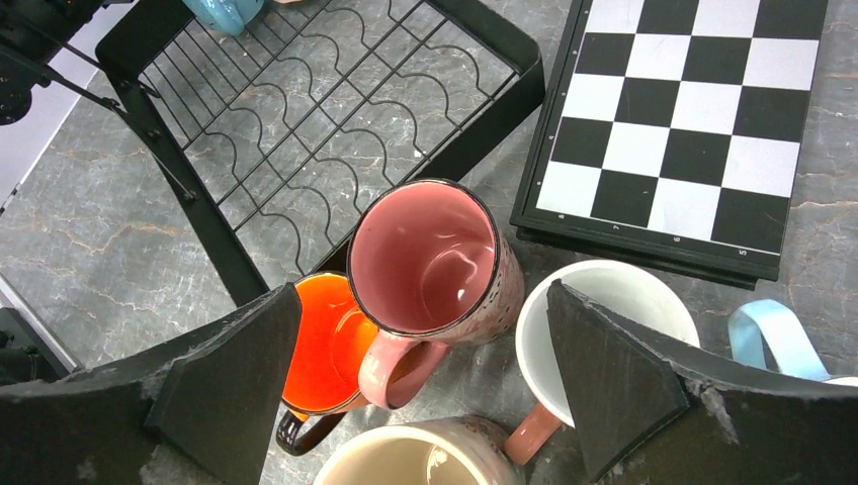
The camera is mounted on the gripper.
- To crop away whatever lies beyond the pink ceramic cup at (436, 278), on the side opposite the beige cup at (612, 282), which edge of the image would you trim, right or left?
- left
- Which way, left or right in the camera's view, would the pink ceramic cup at (436, 278) move if kicked on the side turned away from the beige cup at (612, 282)?
- right
- Switching sharp focus from the pink ceramic cup at (436, 278) to the beige cup at (612, 282), should the focus distance move nearer or farther?
- nearer
